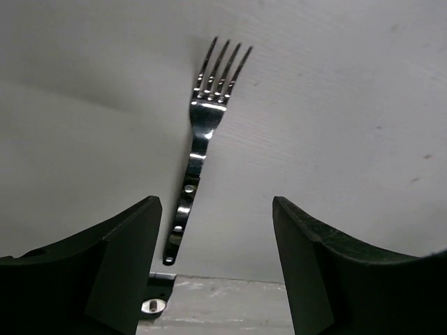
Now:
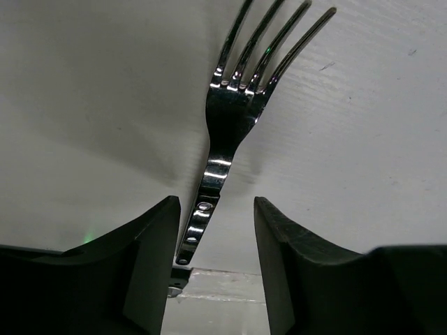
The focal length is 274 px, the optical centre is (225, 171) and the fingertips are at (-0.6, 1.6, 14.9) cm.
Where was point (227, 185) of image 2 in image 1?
[204, 169]
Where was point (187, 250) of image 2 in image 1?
[173, 244]
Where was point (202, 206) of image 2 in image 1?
[187, 190]
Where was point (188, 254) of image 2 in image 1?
[175, 248]
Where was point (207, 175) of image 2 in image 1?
[191, 157]
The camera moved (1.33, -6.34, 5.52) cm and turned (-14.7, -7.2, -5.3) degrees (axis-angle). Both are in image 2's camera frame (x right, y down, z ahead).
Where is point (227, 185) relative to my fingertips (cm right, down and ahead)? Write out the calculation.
In image 1: (204, 169)
Lens distortion: small
With the camera's turn undone = (204, 169) rotated by (14.7, 7.2, 5.3) degrees = (242, 97)
Parallax in y = 97 − 185 = -88 px
Pixels from centre = 97 − 171 = -74 px
Depth = (focal length × move down − pixels from centre × move ahead) / parallax = (274 × (-6.34) − (-74) × 5.52) / (-88) = (-1737.16 − (-408.48)) / (-88) = -1328.68 / (-88) = 15.1 cm
Right of the camera = (x − centre x) × depth / focal length = (227 − 225) × 15.1 / 274 = 0.1 cm
Down from the camera = (y − centre y) × depth / focal length = (185 − 171) × 15.1 / 274 = 0.8 cm
Offset = (right, down, depth) − fingertips = (0.1, 0.8, 15.1) − (-0.6, 1.6, 14.9) = (0.7, -0.8, 0.2) cm
Between the fingers? maybe
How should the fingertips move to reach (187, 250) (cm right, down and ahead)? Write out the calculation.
In image 1: (173, 244)
Lens distortion: small
With the camera's turn undone = (173, 244) rotated by (14.7, 7.2, 5.3) degrees = (206, 168)
Parallax in y = 168 − 250 = -82 px
Pixels from centre = 168 − 171 = -3 px
Depth = (focal length × move down − pixels from centre × move ahead) / parallax = (274 × (-6.34) − (-3) × 5.52) / (-82) = (-1737.16 − (-16.56)) / (-82) = -1720.6 / (-82) = 21.0 cm
Right of the camera = (x − centre x) × depth / focal length = (187 − 225) × 21.0 / 274 = -2.9 cm
Down from the camera = (y − centre y) × depth / focal length = (250 − 171) × 21.0 / 274 = 6.1 cm
Offset = (right, down, depth) − fingertips = (-2.9, 6.1, 21.0) − (-0.6, 1.6, 14.9) = (-2.3, 4.5, 6.1) cm
Between the fingers? no
